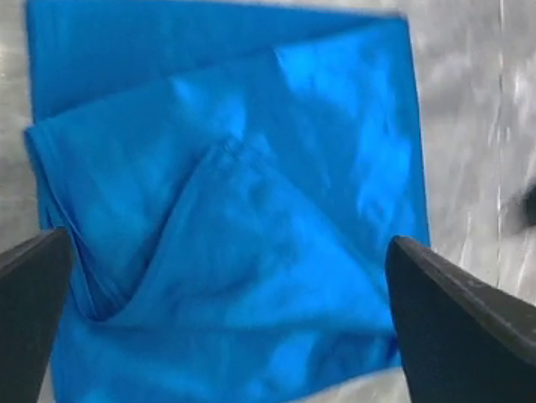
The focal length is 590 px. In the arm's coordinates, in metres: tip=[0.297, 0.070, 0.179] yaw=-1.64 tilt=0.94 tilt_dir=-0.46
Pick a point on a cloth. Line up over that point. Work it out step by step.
Cloth: at (226, 149)
Spot straight below the gripper: (86, 201)
Offset right in the image ≈ 0.078 m
Offset up in the image ≈ 0.027 m
Image right, in the arm's axes = (cos(yaw), sin(yaw)) = (cos(-1.64), sin(-1.64)) = (-0.069, -0.998)
Image up, in the arm's axes = (-sin(yaw), cos(yaw)) = (0.998, -0.069)
Move = offset right × image right + offset up × image up = 0.078 × (-0.069, -0.998) + 0.027 × (0.998, -0.069) = (0.022, -0.080) m
Goal = tip + move = (0.297, 0.070) + (0.022, -0.080) = (0.319, -0.010) m
Distance to move = √(0.022² + (-0.080)²) = 0.083 m
Lined up before moving (within 0.02 m)? 0.083 ≥ 0.02, so no
